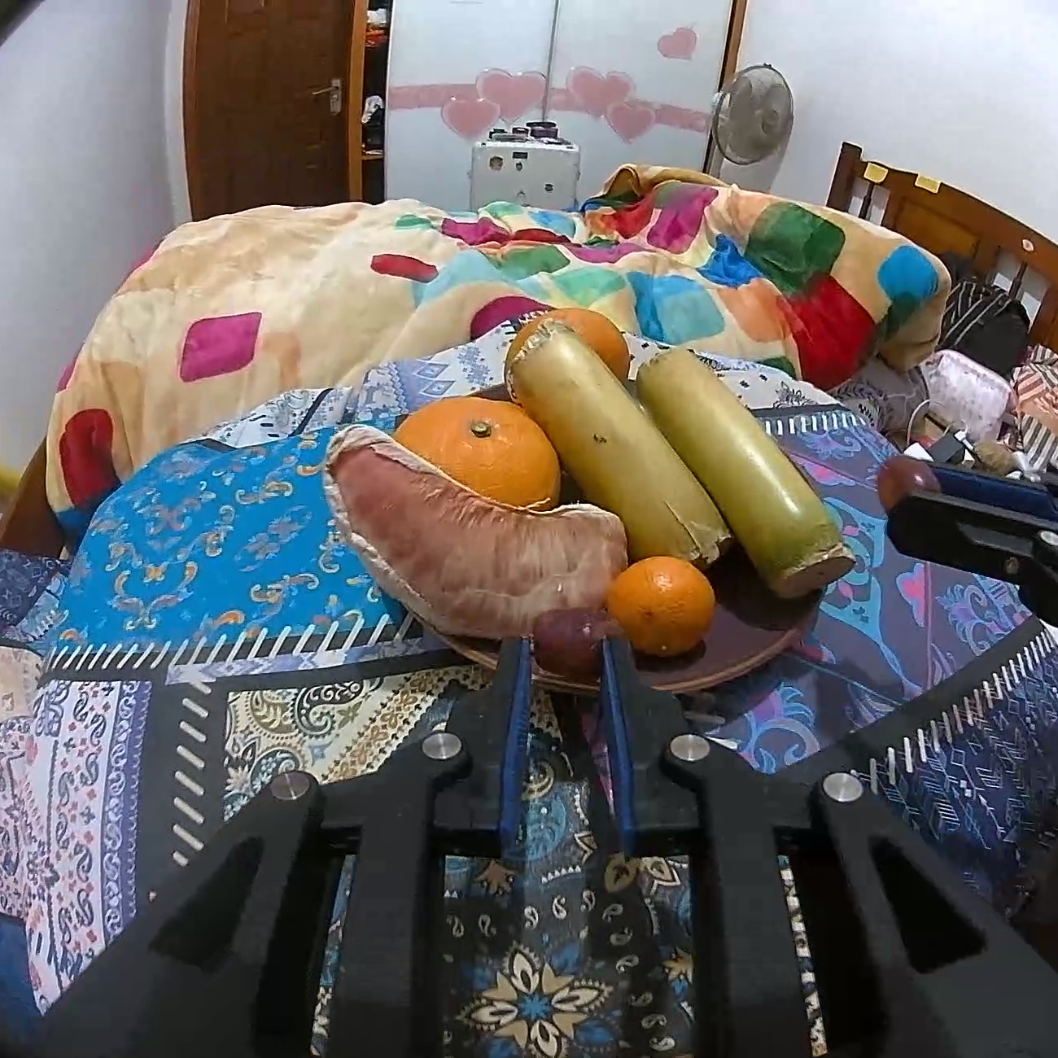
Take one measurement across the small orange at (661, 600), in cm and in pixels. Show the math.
Actual size ≈ 3.3 cm
Endpoints: (635, 563), (693, 647)
Size in the image = √((693 − 635)² + (647 − 563)²) = 102 px
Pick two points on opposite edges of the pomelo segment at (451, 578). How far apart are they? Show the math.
Actual size ≈ 4.1 cm
Endpoints: (434, 628), (481, 496)
Size in the image = √((481 − 434)² + (628 − 496)²) = 140 px
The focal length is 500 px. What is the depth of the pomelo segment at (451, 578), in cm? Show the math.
Depth = focal length × actual size ÷ size in the image = 500 × 4.1 ÷ 140 = 14.6 cm
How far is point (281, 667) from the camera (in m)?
0.157
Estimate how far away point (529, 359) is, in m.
0.185
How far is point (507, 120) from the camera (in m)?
1.446
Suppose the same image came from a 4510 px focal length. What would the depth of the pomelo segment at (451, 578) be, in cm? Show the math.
Depth = focal length × actual size ÷ size in the image = 4510 × 4.1 ÷ 140 = 132.1 cm
